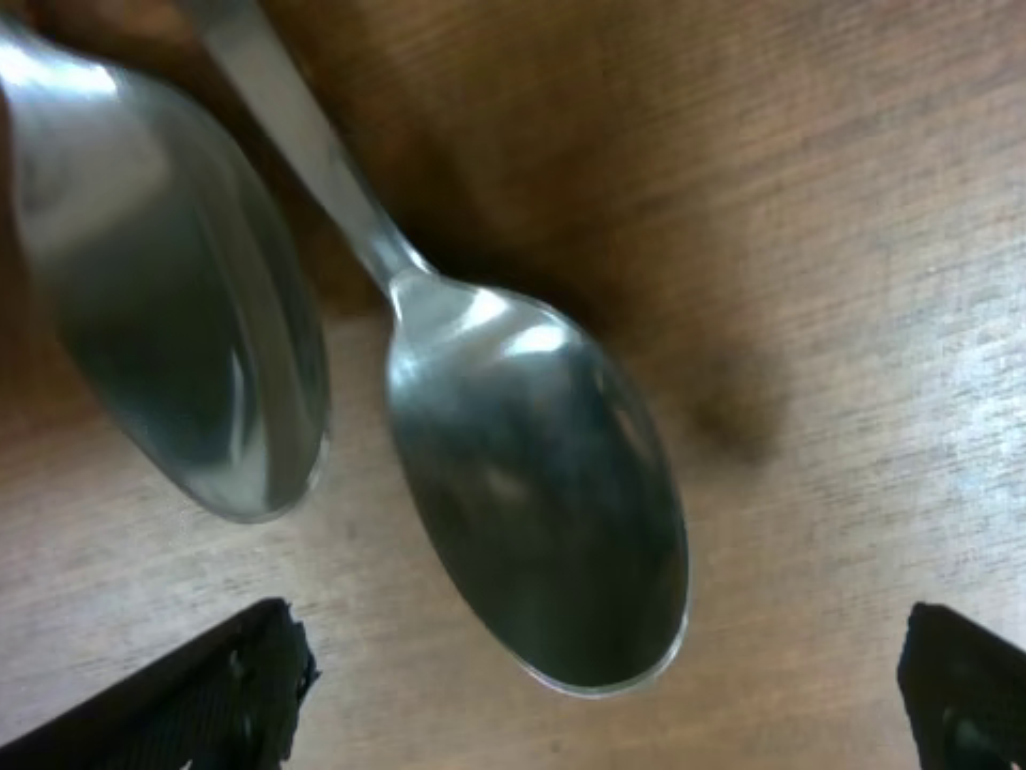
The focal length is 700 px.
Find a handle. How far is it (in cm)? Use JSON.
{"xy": [244, 45], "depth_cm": 9.2}
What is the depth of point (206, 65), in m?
0.09
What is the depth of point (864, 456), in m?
0.12
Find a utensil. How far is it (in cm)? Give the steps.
Location: (197, 334)
Opposite edges: (89, 60), (256, 520)
Apparent size = √((256 − 89)² + (520 − 60)²) = 489 px
True size ≈ 6.5 cm
Distance from the camera = focal length × true size / apparent size = 700 × 6.5 / 489 = 9.3 cm
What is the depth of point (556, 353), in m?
0.09
